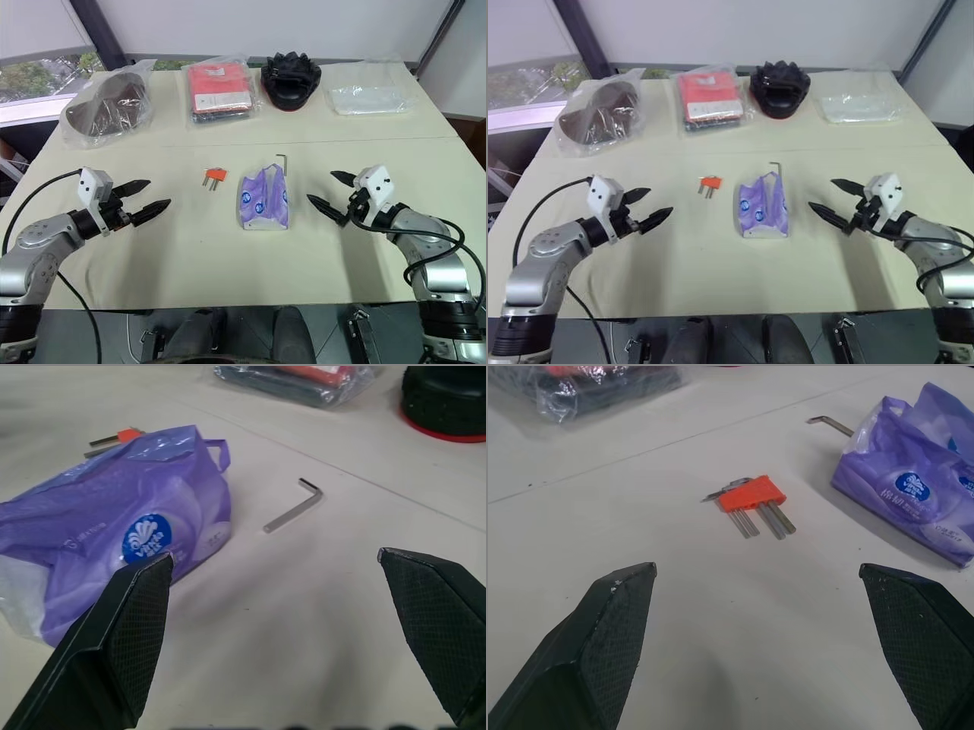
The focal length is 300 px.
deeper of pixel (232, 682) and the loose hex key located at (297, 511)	the loose hex key located at (297, 511)
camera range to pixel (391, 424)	370 millimetres
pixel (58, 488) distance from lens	148 millimetres
